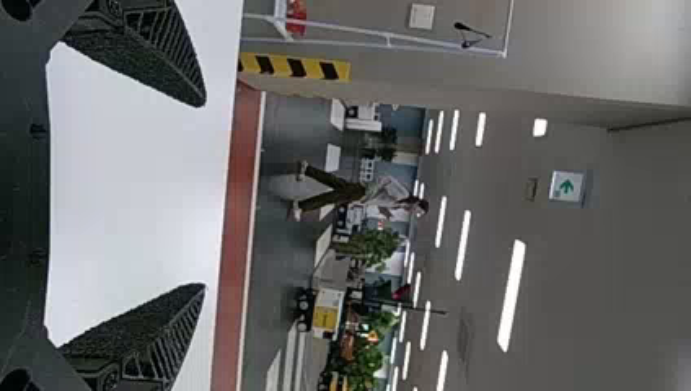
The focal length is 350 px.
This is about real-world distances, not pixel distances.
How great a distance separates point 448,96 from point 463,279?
4.57 metres

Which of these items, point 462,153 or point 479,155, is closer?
point 479,155

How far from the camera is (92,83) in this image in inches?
11.61

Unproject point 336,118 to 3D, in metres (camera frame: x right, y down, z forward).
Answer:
(-0.188, -1.561, 7.259)

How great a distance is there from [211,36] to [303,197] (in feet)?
15.65

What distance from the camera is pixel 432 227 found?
958.0 centimetres

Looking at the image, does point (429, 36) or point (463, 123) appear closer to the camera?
point (429, 36)

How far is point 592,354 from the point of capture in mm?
2505

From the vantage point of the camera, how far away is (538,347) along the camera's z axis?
10.687ft

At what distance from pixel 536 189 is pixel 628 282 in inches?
62.79

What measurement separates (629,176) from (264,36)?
2.50 meters

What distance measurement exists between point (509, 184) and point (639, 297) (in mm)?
2493

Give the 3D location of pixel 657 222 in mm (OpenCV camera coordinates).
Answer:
(1852, 168, 2074)

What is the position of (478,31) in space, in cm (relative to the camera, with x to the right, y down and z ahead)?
(66.4, -81.4, 175.6)

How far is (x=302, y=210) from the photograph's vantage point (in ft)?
17.02

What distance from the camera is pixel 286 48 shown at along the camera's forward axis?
6.511ft

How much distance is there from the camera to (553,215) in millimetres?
3288

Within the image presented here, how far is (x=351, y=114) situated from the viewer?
9079 millimetres

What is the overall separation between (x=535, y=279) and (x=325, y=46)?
302.9cm

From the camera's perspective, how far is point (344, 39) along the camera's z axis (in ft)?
6.37

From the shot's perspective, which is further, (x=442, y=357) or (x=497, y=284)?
(x=442, y=357)

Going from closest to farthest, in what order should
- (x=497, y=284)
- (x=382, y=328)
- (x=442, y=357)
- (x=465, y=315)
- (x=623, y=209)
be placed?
(x=623, y=209) → (x=497, y=284) → (x=465, y=315) → (x=442, y=357) → (x=382, y=328)

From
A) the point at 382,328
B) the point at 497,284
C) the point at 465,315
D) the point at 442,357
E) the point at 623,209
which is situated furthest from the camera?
the point at 382,328
